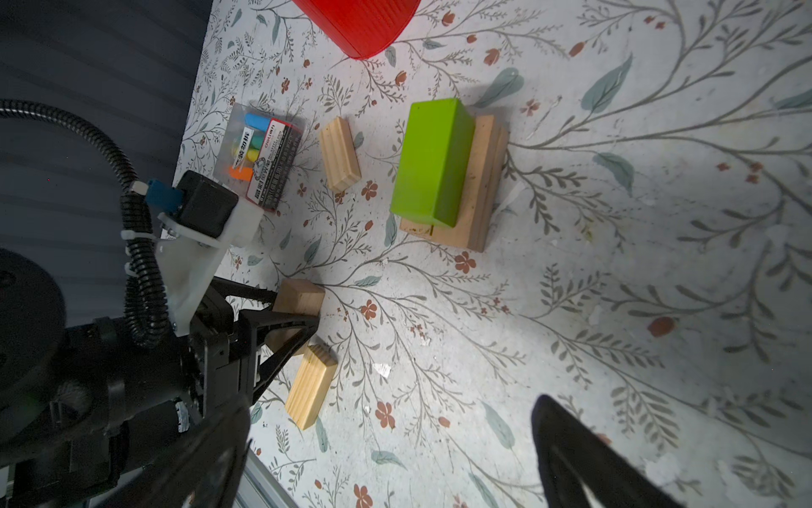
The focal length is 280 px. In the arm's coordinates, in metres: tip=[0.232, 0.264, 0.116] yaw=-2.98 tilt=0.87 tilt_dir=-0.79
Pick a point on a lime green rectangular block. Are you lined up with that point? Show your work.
Lime green rectangular block: pixel (432, 162)
Spot straight below the gripper: (483, 362)
Error right in the picture: about -0.002 m
Error up in the picture: about 0.103 m
Picture right, in the arm's axes = (cos(yaw), sin(yaw)) = (cos(-2.98), sin(-2.98)) = (-0.987, -0.161)
Picture up, in the arm's axes = (-sin(yaw), cos(yaw)) = (0.161, -0.987)
Move = error right * picture right + error up * picture up = -0.002 * (-0.987, -0.161) + 0.103 * (0.161, -0.987) = (0.019, -0.101) m
Goal = tip + move = (0.232, 0.264) + (0.019, -0.101) = (0.251, 0.163) m
Distance to move = sqrt(0.019^2 + (-0.101)^2) = 0.103 m
Lined up (within 0.02 m)? 0.103 >= 0.02, so no
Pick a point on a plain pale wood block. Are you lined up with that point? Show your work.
Plain pale wood block: pixel (300, 295)
Spot straight below the gripper: (483, 362)
Error right in the picture: about -0.142 m
Error up in the picture: about 0.042 m
Picture right, in the arm's axes = (cos(yaw), sin(yaw)) = (cos(-2.98), sin(-2.98)) = (-0.987, -0.161)
Picture up, in the arm's axes = (-sin(yaw), cos(yaw)) = (0.161, -0.987)
Move = error right * picture right + error up * picture up = -0.142 * (-0.987, -0.161) + 0.042 * (0.161, -0.987) = (0.147, -0.019) m
Goal = tip + move = (0.232, 0.264) + (0.147, -0.019) = (0.379, 0.245) m
Distance to move = sqrt(0.147^2 + (-0.019)^2) = 0.148 m
Lined up (within 0.02 m)? 0.148 >= 0.02, so no
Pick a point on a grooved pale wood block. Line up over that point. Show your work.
Grooved pale wood block: pixel (312, 386)
Spot straight below the gripper: (483, 362)
Error right in the picture: about -0.141 m
Error up in the picture: about -0.029 m
Picture right, in the arm's axes = (cos(yaw), sin(yaw)) = (cos(-2.98), sin(-2.98)) = (-0.987, -0.161)
Picture up, in the arm's axes = (-sin(yaw), cos(yaw)) = (0.161, -0.987)
Move = error right * picture right + error up * picture up = -0.141 * (-0.987, -0.161) + (-0.029) * (0.161, -0.987) = (0.134, 0.051) m
Goal = tip + move = (0.232, 0.264) + (0.134, 0.051) = (0.366, 0.315) m
Distance to move = sqrt(0.134^2 + 0.051^2) = 0.143 m
Lined up to begin with (within 0.02 m)? 0.143 >= 0.02, so no
